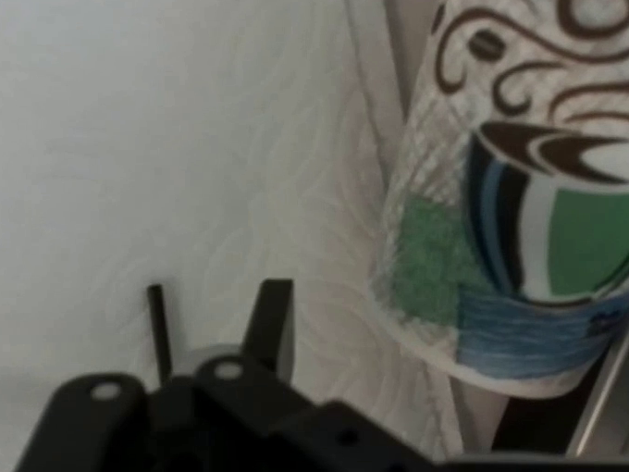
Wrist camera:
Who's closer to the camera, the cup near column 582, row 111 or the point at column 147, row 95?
The cup near column 582, row 111
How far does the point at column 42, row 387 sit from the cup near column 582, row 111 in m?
0.156 metres
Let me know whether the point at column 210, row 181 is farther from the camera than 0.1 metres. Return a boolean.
True
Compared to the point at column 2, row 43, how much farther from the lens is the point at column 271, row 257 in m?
0.029 metres
